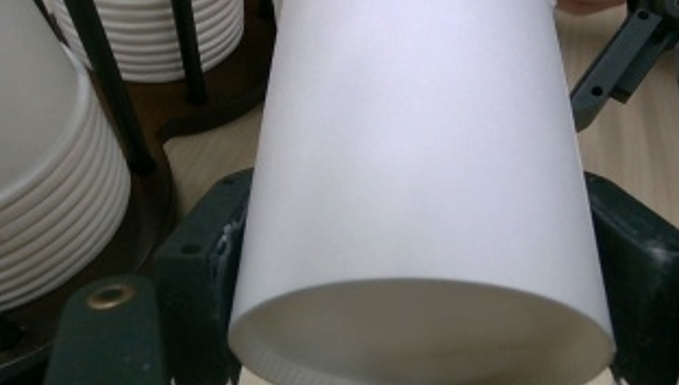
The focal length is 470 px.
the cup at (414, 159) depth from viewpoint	5.9 cm
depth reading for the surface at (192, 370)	7.2 cm
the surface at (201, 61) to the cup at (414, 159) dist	16.2 cm
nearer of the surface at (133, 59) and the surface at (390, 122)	the surface at (390, 122)
